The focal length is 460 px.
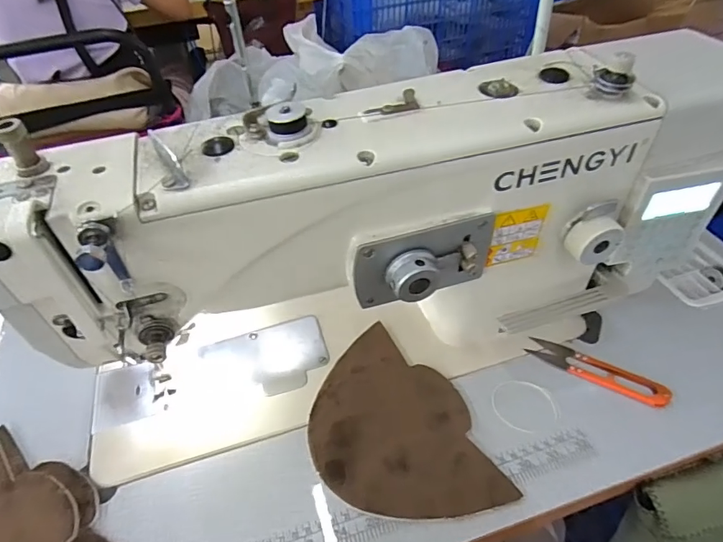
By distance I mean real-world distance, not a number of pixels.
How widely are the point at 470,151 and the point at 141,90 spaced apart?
0.898 m

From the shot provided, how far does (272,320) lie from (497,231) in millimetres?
250

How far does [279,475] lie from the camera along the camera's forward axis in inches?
14.65

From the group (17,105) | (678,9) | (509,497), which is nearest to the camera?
(509,497)

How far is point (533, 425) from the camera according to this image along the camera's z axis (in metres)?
0.389

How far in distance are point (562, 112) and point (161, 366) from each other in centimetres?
39.9

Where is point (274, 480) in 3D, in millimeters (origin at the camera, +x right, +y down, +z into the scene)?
(-70, 168, 370)

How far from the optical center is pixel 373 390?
16.30 inches

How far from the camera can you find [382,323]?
467 mm

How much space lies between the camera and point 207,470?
1.249ft

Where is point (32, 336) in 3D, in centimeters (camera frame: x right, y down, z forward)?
(-22.4, 4.5, 31.1)

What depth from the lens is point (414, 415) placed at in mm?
397

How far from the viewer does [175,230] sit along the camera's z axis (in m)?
0.277

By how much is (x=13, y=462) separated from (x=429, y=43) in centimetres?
112.7

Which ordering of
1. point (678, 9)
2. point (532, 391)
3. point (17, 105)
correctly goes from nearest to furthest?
point (532, 391)
point (17, 105)
point (678, 9)

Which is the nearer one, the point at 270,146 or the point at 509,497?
the point at 270,146

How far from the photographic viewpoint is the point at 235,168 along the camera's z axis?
275mm

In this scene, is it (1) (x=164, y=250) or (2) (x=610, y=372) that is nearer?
(1) (x=164, y=250)

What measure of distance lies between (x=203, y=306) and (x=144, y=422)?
0.163 m

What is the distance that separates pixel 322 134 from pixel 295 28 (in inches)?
36.55

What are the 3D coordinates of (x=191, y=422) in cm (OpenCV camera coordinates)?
(-15.2, 13.6, 41.2)

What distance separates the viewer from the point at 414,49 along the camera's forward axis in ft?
3.498

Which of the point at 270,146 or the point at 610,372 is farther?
the point at 610,372
